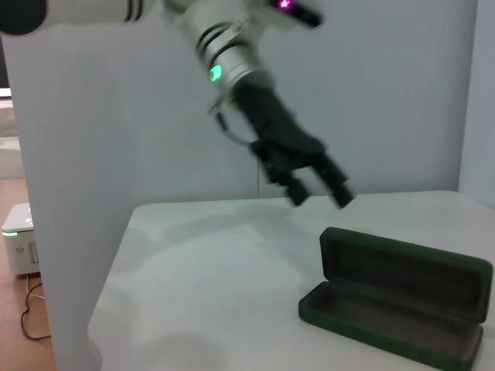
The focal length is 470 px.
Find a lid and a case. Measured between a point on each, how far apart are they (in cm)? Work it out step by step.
Lid: pixel (431, 280), depth ≈ 45.6 cm
Case: pixel (411, 301), depth ≈ 47.7 cm
Difference across the image ≈ 2.8 cm
Depth difference = 47.7 - 45.6 = 2.1 cm
Total distance = √(difference across the image² + depth difference²) = √(2.8² + 2.1²) = 3.5 cm
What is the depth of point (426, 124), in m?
0.847
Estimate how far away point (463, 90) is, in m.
0.832
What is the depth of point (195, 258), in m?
0.594
